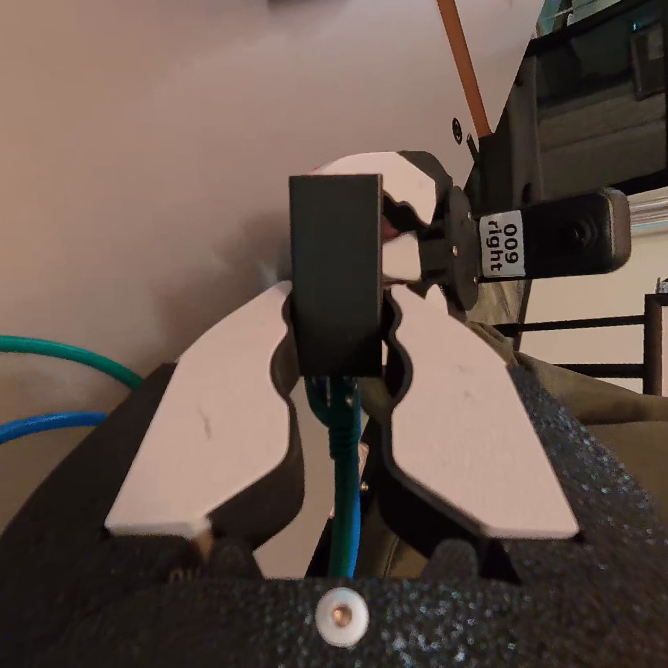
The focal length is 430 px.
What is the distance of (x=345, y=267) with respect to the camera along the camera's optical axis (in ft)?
0.360

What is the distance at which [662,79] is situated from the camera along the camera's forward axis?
0.926 m

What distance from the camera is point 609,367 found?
2.410 ft

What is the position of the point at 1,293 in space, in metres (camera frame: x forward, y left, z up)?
(0.176, 0.134, 0.017)

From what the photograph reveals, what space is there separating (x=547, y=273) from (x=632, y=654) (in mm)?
227

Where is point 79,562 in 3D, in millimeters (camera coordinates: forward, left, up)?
(60, 34, -31)

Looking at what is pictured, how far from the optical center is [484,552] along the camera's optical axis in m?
0.063

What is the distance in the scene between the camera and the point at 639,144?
0.983 meters

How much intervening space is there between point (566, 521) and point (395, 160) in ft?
0.557

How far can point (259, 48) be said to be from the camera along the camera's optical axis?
0.962ft

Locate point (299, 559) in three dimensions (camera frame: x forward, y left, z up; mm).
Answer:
(308, 23, -159)

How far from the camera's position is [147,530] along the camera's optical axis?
0.063 metres

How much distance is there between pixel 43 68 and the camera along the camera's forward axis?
190mm

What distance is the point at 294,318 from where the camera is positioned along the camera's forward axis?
0.115m
